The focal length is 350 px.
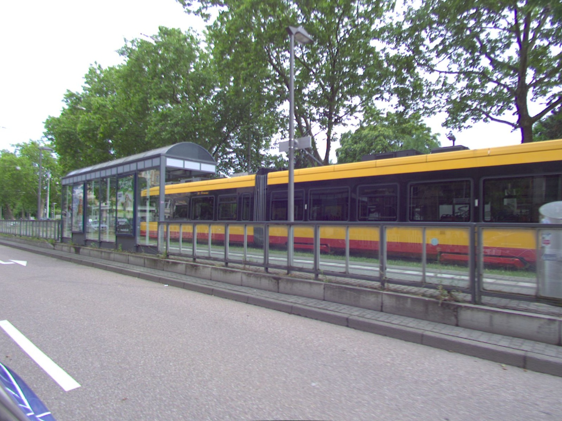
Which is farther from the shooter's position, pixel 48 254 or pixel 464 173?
pixel 48 254

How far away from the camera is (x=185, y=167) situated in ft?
39.4

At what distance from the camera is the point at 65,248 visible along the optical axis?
549 inches

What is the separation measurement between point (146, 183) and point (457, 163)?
8.74 m

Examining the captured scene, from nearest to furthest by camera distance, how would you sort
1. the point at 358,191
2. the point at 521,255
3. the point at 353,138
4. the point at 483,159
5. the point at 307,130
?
the point at 307,130 → the point at 521,255 → the point at 483,159 → the point at 358,191 → the point at 353,138

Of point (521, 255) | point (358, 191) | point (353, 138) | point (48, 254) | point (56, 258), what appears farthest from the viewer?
point (353, 138)

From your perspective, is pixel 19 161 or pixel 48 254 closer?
pixel 48 254

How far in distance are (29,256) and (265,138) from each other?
2905 centimetres

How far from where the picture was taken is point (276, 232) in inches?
566

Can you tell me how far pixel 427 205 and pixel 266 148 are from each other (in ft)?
81.7

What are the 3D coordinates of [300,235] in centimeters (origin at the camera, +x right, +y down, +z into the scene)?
(76, 93, 1348)

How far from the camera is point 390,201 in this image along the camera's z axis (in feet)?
44.7

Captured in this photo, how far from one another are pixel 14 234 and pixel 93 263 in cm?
1354

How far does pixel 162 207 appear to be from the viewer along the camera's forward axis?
9.52 m

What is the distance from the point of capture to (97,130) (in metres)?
26.2

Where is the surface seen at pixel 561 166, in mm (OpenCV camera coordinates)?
(6638, -1023, 8048)

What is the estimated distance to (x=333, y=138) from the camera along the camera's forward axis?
78.9 ft

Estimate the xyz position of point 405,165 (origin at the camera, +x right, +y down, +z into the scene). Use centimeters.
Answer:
(384, -136, 1071)

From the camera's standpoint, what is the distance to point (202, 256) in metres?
8.41

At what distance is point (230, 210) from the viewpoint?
20414mm

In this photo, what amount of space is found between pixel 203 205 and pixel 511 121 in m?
17.6

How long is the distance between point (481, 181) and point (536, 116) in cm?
1105

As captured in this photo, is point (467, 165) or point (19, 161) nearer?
point (467, 165)
